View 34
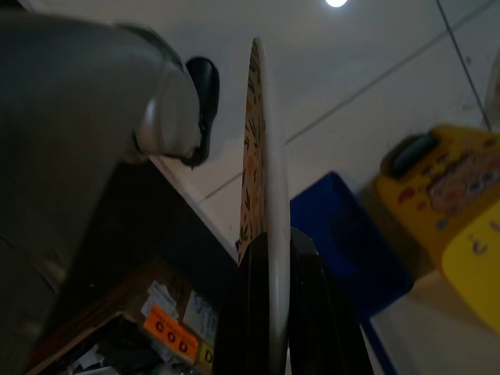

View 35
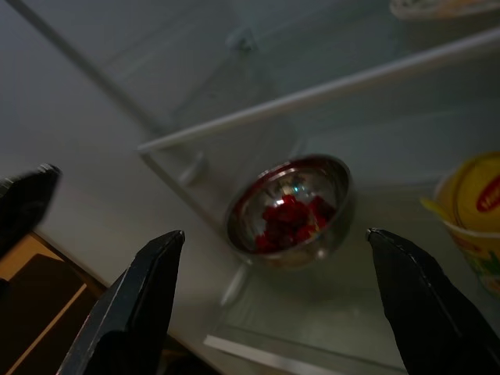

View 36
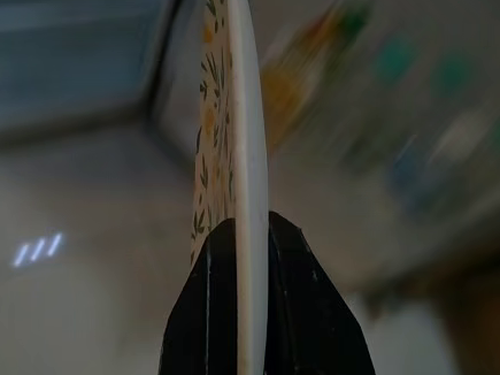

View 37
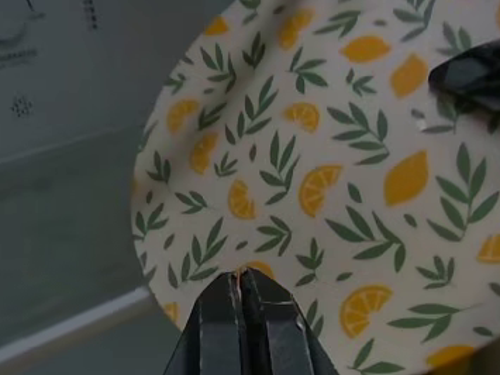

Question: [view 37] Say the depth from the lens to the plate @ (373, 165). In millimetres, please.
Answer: 215 mm

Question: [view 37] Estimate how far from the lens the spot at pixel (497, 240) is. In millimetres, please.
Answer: 182 mm

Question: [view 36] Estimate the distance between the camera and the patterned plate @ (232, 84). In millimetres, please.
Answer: 93 mm

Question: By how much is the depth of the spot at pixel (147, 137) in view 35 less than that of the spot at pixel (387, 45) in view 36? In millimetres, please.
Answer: 73 mm

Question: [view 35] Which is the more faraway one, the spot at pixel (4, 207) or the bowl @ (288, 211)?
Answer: the bowl @ (288, 211)

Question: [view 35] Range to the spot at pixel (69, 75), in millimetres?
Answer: 300 mm

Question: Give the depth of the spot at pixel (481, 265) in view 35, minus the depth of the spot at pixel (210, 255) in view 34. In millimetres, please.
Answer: -475 mm

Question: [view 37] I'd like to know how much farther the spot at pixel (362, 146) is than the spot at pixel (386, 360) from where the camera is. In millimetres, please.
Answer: 48 mm

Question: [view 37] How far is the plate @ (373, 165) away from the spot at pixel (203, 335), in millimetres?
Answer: 146 mm

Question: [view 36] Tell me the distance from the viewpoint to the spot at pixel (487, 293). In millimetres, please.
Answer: 979 mm

